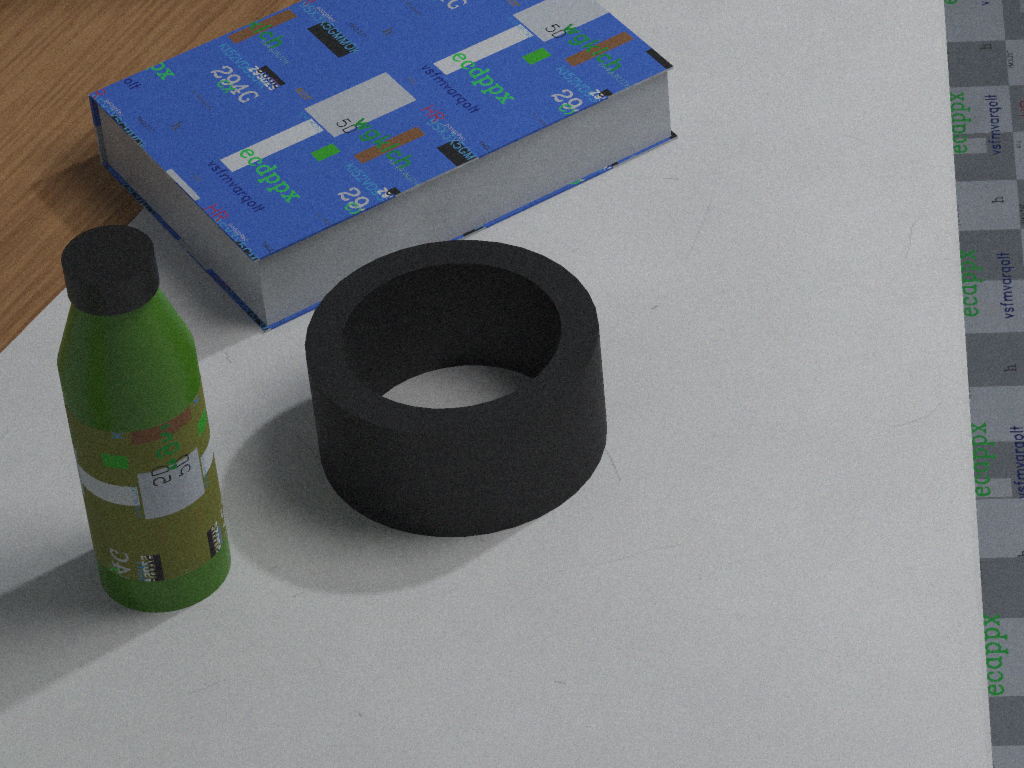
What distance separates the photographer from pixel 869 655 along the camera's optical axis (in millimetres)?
1332

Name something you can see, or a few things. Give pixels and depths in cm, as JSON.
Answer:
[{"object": "bottle", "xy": [139, 427], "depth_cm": 131.6}]

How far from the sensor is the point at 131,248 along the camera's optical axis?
1298 mm

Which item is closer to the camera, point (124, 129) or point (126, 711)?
point (126, 711)

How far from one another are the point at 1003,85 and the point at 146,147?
148.5 cm

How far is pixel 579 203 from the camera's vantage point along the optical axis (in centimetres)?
151.8

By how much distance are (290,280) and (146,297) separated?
0.179 m

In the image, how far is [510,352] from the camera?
4.740 ft

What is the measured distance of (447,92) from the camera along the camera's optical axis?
4.982ft

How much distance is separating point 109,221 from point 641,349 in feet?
0.717

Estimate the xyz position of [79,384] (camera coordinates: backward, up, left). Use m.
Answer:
(-1.311, 0.000, 0.140)

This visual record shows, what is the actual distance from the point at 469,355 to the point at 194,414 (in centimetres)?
15.2

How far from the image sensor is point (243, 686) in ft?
4.406

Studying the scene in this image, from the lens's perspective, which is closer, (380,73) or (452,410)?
(452,410)

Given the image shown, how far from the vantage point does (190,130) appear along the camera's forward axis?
1.513m

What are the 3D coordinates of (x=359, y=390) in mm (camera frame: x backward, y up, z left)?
(-1376, -2, 52)

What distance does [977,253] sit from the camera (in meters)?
2.768

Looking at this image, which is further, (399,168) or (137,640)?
(399,168)
